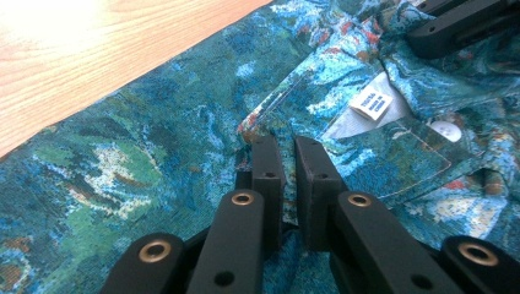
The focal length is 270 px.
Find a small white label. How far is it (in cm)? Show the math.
Pixel: (370, 102)
Opposite edges: (358, 94), (384, 110)
Apparent size = sqrt((384 - 358)^2 + (110 - 94)^2) = 31 px
Physical size ≈ 1.3 cm
Distance from the camera = focal length * physical size / apparent size = 270 * 1.3 / 31 = 11.3 cm
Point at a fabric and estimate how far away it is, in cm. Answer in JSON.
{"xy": [122, 175], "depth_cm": 10.4}
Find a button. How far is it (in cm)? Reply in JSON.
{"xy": [444, 128], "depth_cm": 11.4}
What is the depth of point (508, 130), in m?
0.114
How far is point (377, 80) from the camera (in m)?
0.128
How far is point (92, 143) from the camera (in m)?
0.105
